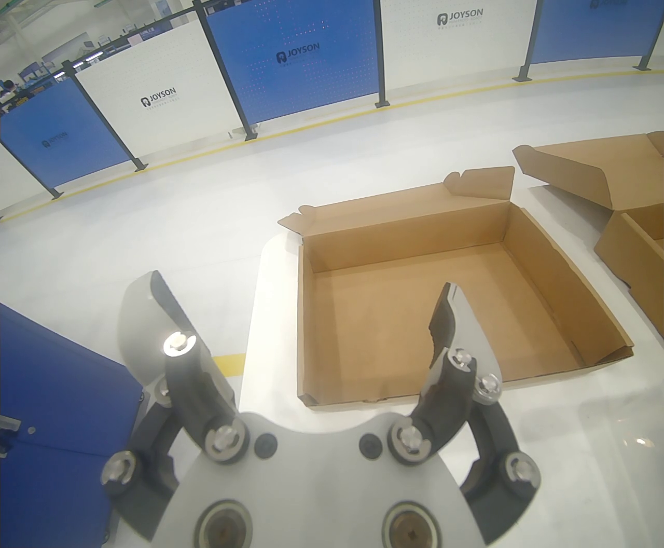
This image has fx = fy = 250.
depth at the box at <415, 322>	33 centimeters
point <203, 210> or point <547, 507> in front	point <547, 507>
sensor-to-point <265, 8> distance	201 centimeters
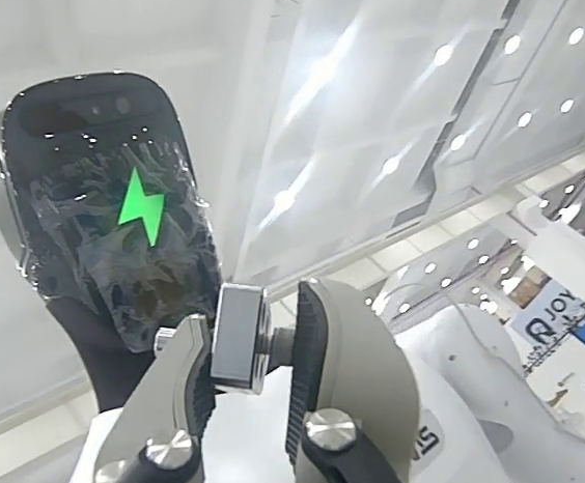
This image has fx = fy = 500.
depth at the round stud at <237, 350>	12 centimeters
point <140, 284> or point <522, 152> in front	point <140, 284>
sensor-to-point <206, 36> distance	343 centimeters
